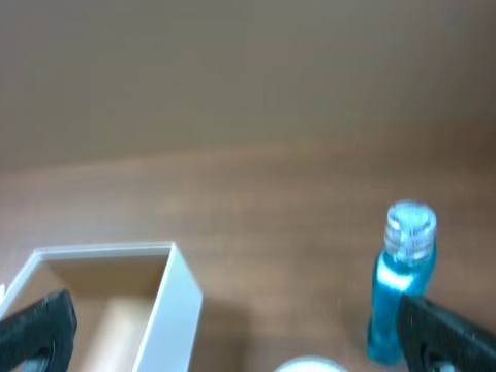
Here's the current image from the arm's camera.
(1) How far ahead of your fingertips is the teal bottle, counting only the way the gripper faces?
Solution: 4.8 inches
(2) By how much should the gripper move forward to bring its tips level with the box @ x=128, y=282?
Solution: 10.2 inches
(3) Test item: indicate whether the box is located left or right of the gripper.
Solution: left
(4) Q: lateral offset of the teal bottle from the end effector's fingertips.
Solution: 4.5 inches to the right
